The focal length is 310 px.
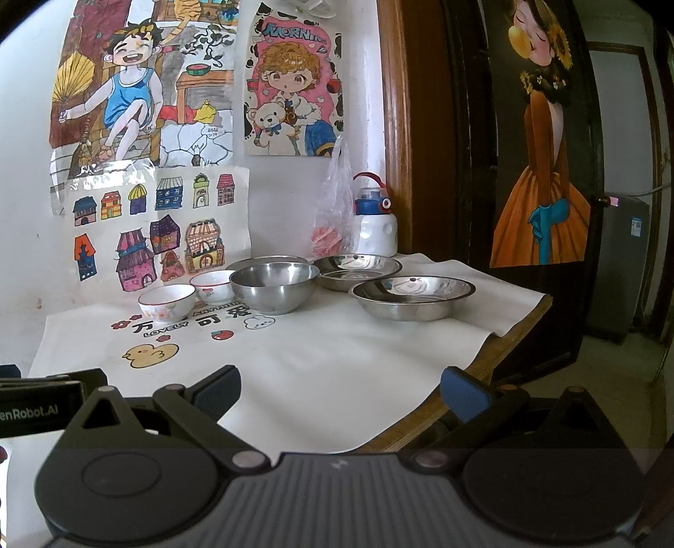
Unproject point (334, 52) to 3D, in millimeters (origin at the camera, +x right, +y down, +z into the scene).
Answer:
(-16, -619, 627)

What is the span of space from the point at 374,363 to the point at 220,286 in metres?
0.265

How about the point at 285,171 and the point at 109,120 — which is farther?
the point at 285,171

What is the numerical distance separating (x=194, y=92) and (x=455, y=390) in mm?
654

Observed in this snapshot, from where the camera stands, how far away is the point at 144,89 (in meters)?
0.402

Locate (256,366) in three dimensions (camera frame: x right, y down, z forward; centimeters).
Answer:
(-8.5, 7.4, 29.8)

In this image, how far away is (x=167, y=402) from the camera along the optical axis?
0.074 meters

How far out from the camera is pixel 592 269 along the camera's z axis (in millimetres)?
1103

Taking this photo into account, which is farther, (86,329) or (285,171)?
(285,171)

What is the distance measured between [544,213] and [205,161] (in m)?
1.075

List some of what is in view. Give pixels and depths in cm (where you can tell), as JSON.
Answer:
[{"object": "white bottle", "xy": [375, 219], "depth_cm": 66.9}, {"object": "plastic bag", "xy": [335, 219], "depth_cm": 65.4}, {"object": "deep steel bowl", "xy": [274, 286]}]

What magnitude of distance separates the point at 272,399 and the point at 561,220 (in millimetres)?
1214

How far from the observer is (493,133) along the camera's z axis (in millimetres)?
794

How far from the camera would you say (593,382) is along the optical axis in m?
1.116

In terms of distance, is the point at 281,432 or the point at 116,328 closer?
the point at 281,432

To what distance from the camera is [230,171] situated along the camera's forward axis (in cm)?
57.0

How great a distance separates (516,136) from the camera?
812mm

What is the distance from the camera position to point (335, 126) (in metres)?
0.699
